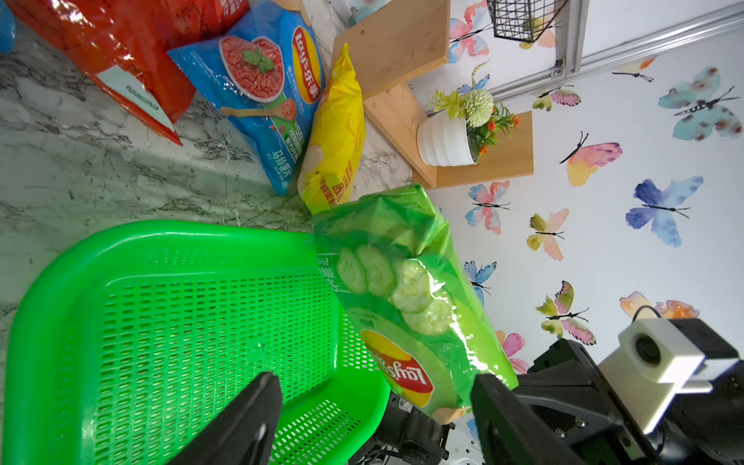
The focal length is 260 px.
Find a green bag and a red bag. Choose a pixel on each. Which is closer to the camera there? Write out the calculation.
Green bag: at (388, 262), depth ~ 15.6 cm
Red bag: at (114, 37), depth ~ 18.7 cm
Comparison: 15.6 < 18.7
Answer: green bag
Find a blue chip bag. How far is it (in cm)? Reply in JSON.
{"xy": [254, 70], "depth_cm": 25.7}
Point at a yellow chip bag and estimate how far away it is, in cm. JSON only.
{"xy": [339, 130], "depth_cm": 33.6}
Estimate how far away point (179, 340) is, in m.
0.265
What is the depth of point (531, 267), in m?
0.694
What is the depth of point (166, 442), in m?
0.253
